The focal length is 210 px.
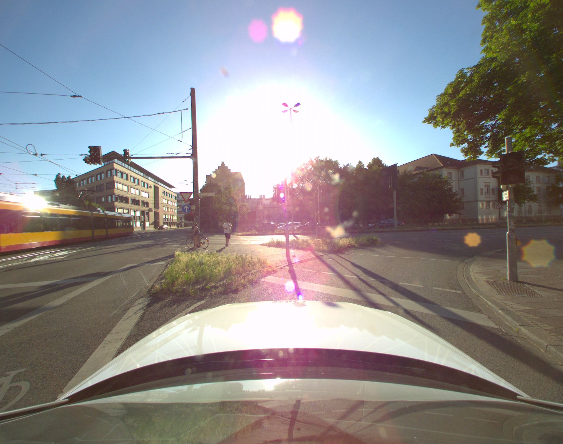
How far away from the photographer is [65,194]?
53360 mm

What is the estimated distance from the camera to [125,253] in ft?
37.4

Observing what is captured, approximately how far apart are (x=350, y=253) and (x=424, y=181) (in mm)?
37691

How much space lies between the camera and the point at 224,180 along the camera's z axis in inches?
2939

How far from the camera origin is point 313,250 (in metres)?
10.8

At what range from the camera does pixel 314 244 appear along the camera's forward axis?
1178cm

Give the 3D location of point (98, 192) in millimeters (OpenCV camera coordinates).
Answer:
(-54841, -8187, 61957)

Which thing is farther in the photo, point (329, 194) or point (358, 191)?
point (329, 194)

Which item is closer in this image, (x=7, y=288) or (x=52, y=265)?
(x=7, y=288)

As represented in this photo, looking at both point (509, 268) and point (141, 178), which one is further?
point (141, 178)

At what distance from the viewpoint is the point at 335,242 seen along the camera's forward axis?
471 inches

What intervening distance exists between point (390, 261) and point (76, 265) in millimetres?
12091

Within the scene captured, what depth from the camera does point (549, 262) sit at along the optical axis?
6641mm

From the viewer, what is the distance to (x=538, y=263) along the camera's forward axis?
21.5 ft

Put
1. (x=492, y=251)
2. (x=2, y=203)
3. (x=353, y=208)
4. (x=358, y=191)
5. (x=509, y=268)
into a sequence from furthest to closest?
(x=358, y=191) → (x=353, y=208) → (x=2, y=203) → (x=492, y=251) → (x=509, y=268)

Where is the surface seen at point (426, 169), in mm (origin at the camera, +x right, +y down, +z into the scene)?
(34418, -12461, 51504)

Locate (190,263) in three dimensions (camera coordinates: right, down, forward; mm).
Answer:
(-2800, 1247, 6203)

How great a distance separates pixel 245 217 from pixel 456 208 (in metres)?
45.6

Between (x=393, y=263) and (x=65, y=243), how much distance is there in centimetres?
2284

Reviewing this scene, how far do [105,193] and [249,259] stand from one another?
235 ft

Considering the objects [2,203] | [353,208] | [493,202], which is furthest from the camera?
[493,202]

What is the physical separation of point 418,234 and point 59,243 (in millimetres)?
29285

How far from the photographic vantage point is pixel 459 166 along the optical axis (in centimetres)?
4713
